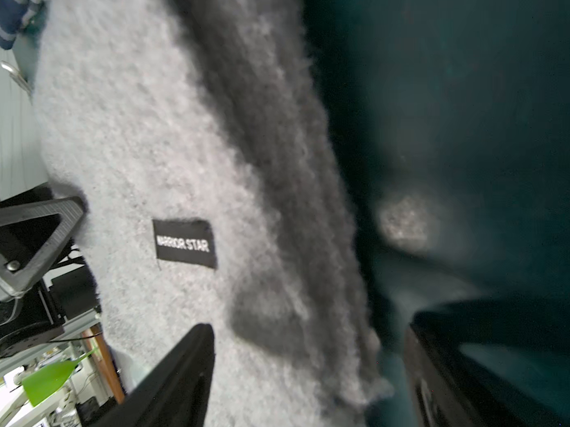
can u tell if the grey fuzzy cloth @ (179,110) is left or right of gripper
left
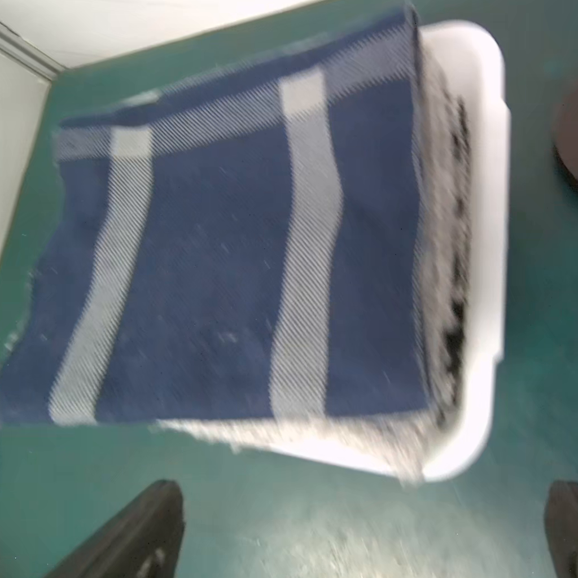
can u tell if the grey fuzzy cloth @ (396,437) is left or right of gripper
right
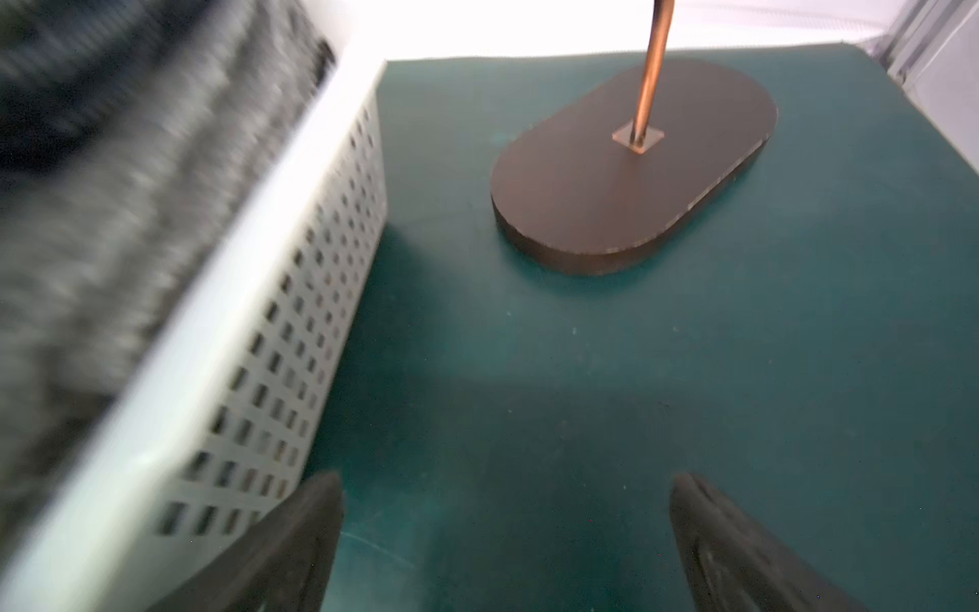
can u tell if the grey fuzzy cloth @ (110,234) is left or right of gripper
left
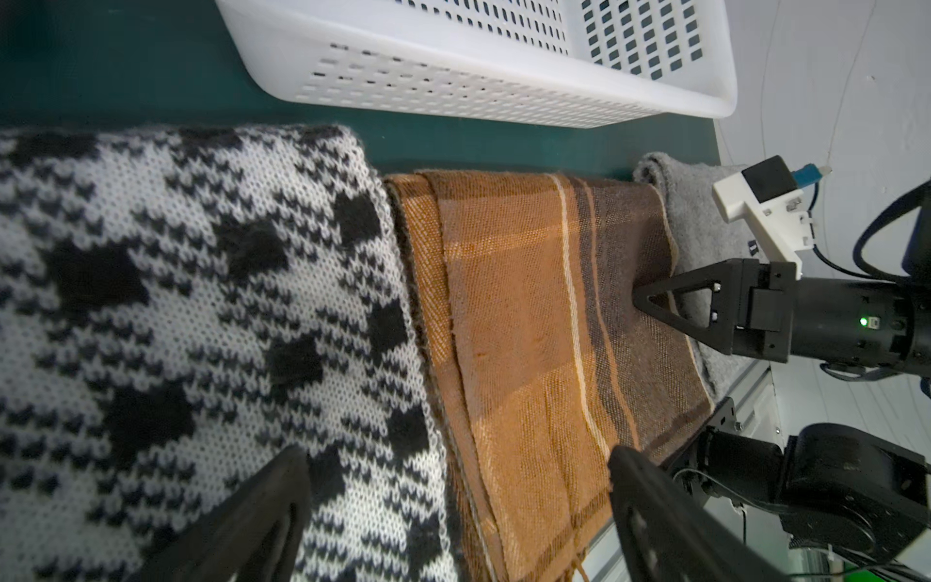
can u tell if the white basket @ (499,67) is left or right of gripper
right
